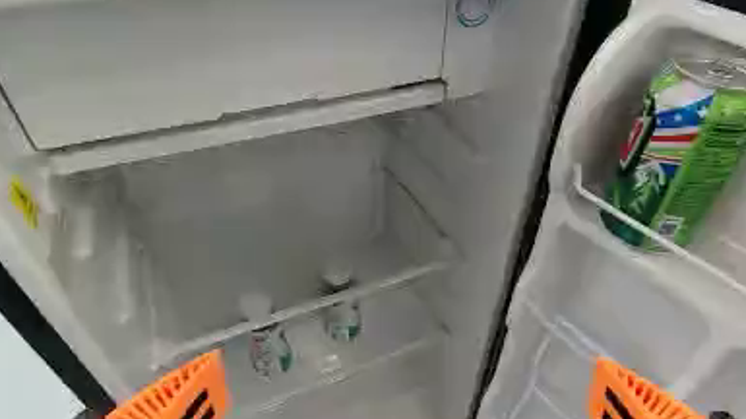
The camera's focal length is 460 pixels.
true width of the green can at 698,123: 6.1 centimetres.
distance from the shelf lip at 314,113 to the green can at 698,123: 30.0 centimetres.
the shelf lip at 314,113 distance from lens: 41.6 centimetres.
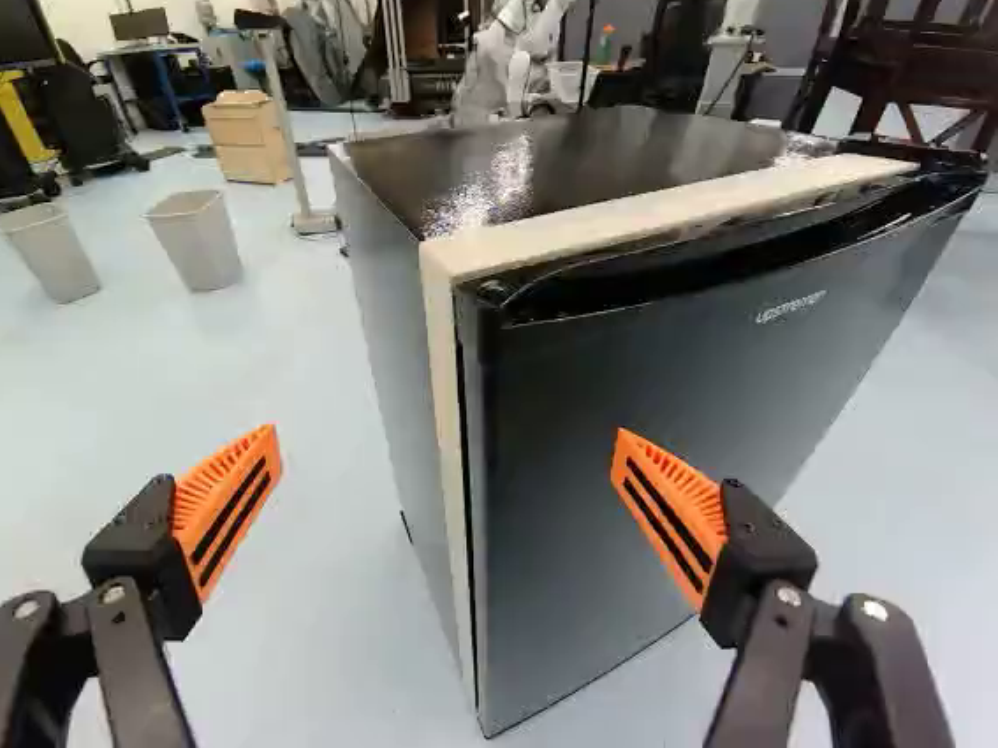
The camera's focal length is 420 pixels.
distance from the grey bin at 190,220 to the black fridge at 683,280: 193.7 centimetres.
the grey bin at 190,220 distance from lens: 169.6 centimetres.
